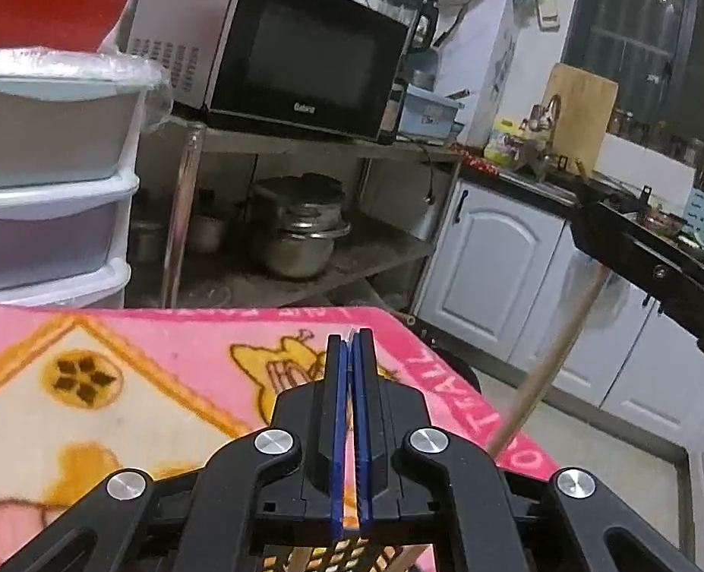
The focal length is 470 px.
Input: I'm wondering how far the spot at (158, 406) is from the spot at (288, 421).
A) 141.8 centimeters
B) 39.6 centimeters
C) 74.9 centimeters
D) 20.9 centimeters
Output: B)
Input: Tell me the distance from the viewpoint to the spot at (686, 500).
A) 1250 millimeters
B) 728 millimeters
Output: A)
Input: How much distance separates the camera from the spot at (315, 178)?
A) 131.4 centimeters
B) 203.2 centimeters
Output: A)
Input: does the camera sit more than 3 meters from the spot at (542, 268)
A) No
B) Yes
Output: A)
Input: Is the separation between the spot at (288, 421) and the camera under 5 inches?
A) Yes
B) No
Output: A)
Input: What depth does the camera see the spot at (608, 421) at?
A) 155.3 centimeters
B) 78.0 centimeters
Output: A)
